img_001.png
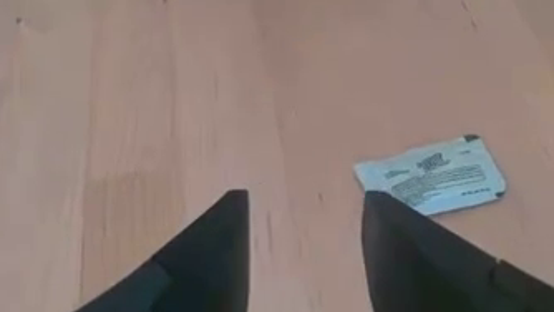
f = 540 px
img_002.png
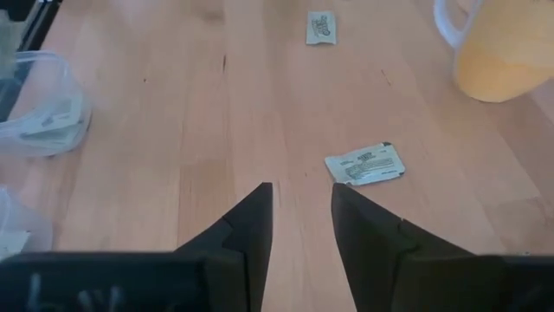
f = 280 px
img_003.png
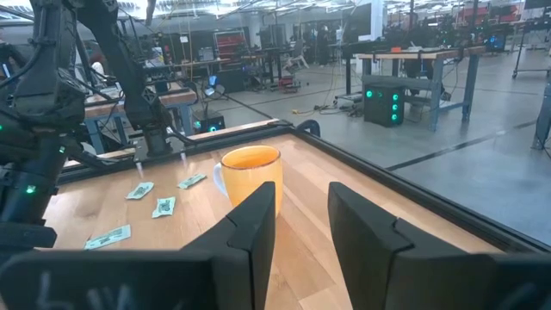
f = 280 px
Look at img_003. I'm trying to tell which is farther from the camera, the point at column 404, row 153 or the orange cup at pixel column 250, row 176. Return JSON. {"result": "point at column 404, row 153"}
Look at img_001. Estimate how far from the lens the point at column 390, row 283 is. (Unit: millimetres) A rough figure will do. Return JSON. {"result_mm": 90}
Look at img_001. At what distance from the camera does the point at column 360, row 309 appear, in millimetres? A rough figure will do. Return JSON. {"result_mm": 210}
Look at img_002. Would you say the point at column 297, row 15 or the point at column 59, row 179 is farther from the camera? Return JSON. {"result": "point at column 297, row 15"}
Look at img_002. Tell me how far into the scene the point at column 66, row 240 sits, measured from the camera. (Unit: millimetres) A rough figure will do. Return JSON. {"result_mm": 210}
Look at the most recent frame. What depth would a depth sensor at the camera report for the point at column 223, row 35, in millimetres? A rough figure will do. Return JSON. {"result_mm": 4416}
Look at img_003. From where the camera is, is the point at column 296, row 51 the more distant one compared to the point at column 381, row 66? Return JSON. {"result": true}
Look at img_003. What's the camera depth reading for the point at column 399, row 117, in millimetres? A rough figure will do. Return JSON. {"result_mm": 3456}
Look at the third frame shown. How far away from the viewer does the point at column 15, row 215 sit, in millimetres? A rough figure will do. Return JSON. {"result_mm": 324}
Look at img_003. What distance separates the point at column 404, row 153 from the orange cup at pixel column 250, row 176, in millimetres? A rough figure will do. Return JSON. {"result_mm": 2587}
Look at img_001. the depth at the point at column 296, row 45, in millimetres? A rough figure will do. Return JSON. {"result_mm": 284}
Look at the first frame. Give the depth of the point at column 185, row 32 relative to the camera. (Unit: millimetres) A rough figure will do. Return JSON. {"result_mm": 292}
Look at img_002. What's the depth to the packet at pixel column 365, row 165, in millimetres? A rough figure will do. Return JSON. {"result_mm": 231}
